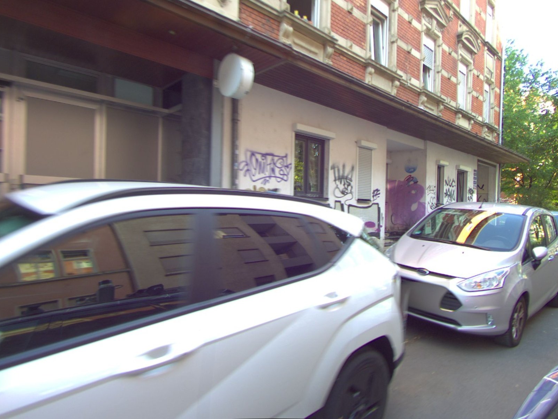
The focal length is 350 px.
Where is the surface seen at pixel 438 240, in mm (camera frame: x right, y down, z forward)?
(2108, 391, 4585)

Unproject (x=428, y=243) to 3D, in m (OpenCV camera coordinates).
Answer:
(1.97, 0.43, 4.58)

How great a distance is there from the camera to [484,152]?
537 inches

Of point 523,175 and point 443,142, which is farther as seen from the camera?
point 523,175

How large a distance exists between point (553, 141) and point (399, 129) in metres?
15.3

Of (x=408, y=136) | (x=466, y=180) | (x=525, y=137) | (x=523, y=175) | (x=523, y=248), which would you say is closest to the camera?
(x=523, y=248)

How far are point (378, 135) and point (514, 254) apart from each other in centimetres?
545

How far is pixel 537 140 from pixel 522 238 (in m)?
19.8

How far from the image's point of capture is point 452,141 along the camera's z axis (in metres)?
11.5

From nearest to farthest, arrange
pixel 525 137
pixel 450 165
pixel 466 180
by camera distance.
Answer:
1. pixel 450 165
2. pixel 466 180
3. pixel 525 137

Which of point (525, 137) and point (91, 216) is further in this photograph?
point (525, 137)

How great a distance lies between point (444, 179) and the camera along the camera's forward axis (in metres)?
11.9

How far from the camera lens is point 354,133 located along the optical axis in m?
8.22

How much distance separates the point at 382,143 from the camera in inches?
358

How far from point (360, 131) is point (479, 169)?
27.8 feet

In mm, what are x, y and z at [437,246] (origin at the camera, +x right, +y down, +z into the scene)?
(2040, 458, 4459)

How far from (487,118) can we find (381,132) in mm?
8534

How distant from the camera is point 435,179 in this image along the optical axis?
11327 mm

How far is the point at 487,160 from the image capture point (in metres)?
14.8

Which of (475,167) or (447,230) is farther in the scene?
(475,167)

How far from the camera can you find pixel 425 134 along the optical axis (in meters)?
10.4

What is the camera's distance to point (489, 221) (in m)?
5.95

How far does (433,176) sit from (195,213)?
438 inches
